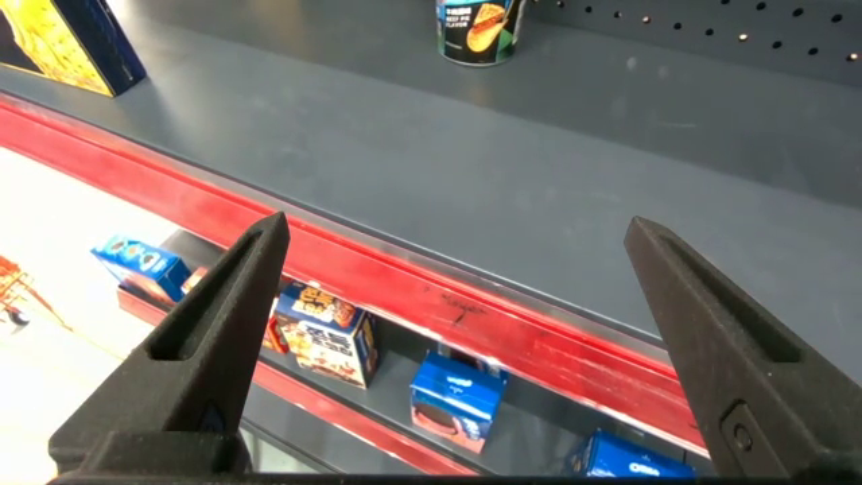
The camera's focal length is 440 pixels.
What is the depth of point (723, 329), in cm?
8.5
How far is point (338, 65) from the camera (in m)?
0.388
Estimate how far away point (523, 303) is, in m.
0.260
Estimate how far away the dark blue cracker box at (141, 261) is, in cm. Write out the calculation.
Actual size ≈ 6.1 cm
Edge pixels: (132, 284), (148, 245)
Size in the image = √((148 − 132)² + (284 − 245)²) = 42 px
Distance = focal length × actual size / size in the image = 440 × 6.1 / 42 = 63.9 cm
